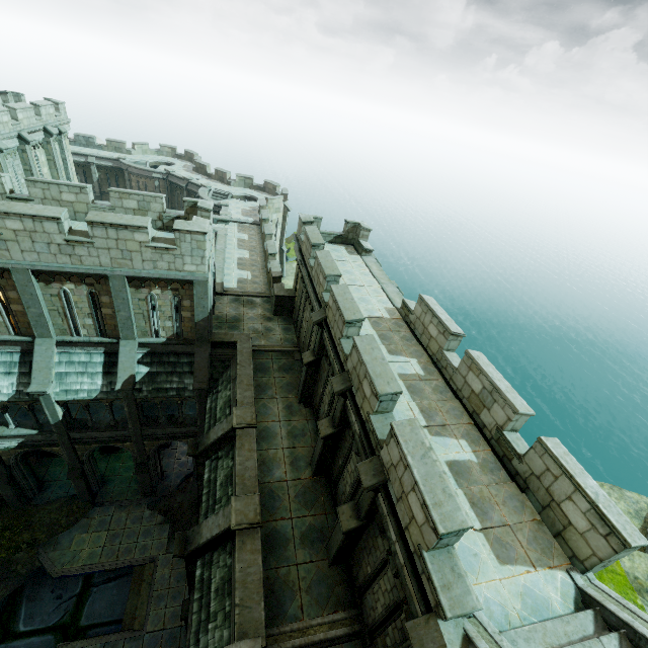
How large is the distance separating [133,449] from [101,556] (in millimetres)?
5635

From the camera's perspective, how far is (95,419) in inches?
650

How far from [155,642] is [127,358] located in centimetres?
1321

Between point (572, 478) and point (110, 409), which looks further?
point (110, 409)

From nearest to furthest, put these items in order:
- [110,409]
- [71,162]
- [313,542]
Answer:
[313,542]
[110,409]
[71,162]

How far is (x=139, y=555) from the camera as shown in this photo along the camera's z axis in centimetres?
1752

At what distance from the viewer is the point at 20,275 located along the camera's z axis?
1228cm

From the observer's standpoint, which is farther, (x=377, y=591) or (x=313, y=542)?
(x=313, y=542)

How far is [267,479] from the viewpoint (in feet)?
38.2

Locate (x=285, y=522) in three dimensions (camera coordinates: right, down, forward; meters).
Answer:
(-1.27, 6.50, 10.58)

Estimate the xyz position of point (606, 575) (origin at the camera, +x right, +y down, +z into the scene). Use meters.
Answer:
(6.10, 5.42, 6.98)

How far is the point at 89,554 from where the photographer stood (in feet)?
56.0

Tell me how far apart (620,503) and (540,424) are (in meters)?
46.0

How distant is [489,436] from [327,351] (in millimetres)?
5699

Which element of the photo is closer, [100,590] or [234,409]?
[234,409]

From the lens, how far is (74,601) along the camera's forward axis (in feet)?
51.8

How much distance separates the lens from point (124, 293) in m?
13.5

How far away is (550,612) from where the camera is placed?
19.2 ft

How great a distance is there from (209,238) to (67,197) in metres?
6.36

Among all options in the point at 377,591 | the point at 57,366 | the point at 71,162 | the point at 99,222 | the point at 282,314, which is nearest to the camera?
the point at 377,591

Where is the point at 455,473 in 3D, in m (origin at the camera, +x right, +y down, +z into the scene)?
(3.17, 3.61, 7.84)

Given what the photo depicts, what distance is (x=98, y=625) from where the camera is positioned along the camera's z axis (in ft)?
50.2

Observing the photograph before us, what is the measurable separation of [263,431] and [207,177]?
39617mm
